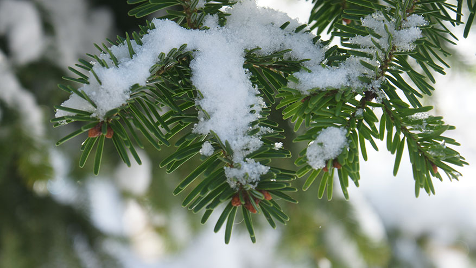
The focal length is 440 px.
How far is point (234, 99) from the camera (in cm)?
24.3
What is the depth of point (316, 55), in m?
0.27
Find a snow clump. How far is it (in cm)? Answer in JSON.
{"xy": [326, 147], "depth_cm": 22.0}
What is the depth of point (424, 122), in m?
0.23
